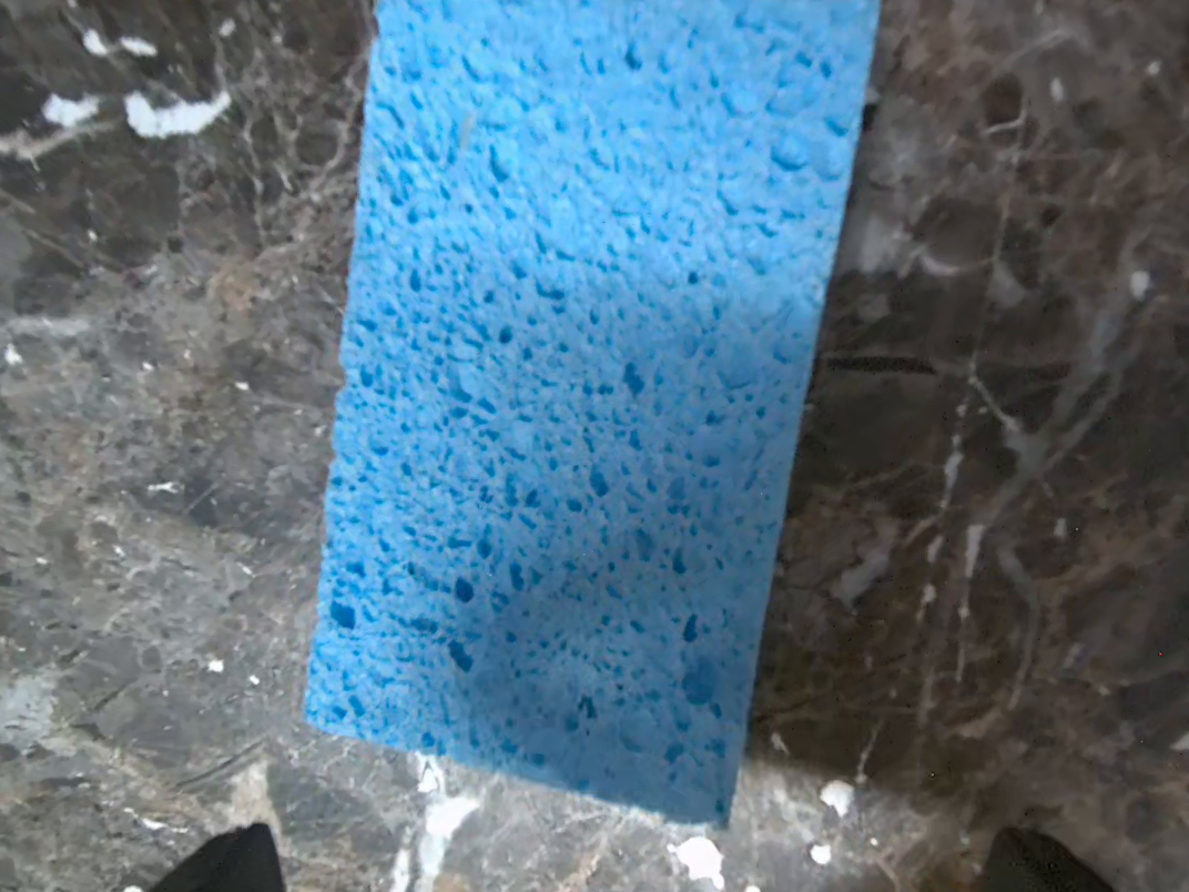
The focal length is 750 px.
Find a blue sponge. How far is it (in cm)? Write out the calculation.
Position in the image: (607, 154)
Endpoints: (343, 358), (801, 410)
Size in pixels = sqrt((801 - 343)^2 + (410 - 358)^2) = 461 px
Actual size ≈ 7.5 cm
Distance = focal length * actual size / size in pixels = 750 * 7.5 / 461 = 12.2 cm
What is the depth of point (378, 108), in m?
0.118
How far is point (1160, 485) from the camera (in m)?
0.118
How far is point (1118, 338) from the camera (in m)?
0.117
